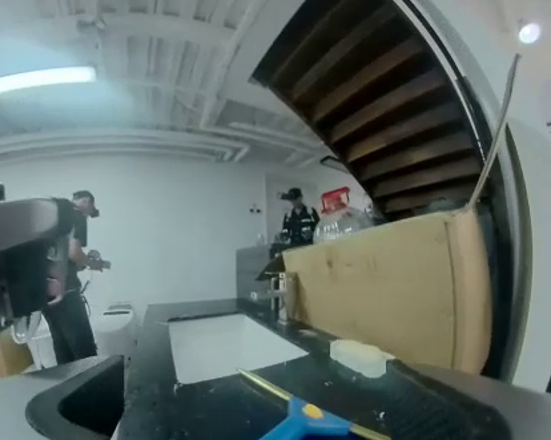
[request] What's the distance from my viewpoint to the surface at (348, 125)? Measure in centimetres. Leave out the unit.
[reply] 198.0
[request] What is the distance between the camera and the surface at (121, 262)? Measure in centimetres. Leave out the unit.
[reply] 200.5
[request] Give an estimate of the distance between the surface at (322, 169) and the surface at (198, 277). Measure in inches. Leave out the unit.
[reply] 124.4
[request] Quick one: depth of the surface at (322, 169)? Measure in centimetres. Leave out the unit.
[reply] 417.4
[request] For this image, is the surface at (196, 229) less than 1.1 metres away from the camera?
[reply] no
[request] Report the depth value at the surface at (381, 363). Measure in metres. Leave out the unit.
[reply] 0.290
